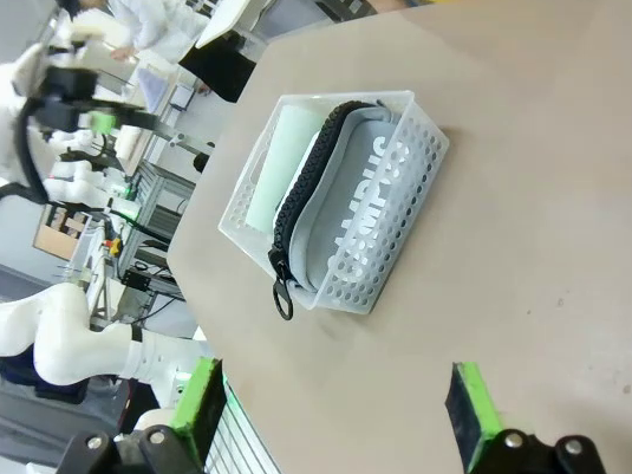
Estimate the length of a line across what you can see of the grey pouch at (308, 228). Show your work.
Real span ≈ 21.2 cm
Opposite edges: (274, 300), (368, 104)
Span in the image = √((368 − 274)² + (300 − 104)²) = 217 px
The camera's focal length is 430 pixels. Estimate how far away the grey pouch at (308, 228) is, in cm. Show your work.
Depth = focal length × real span ÷ span in the image = 430 × 21.2 ÷ 217 = 42.0 cm
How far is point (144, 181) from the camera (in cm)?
224.2
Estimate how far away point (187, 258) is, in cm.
88.6
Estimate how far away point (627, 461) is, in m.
0.182
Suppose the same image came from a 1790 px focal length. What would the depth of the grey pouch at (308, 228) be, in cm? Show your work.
Depth = focal length × real span ÷ span in the image = 1790 × 21.2 ÷ 217 = 174.9 cm
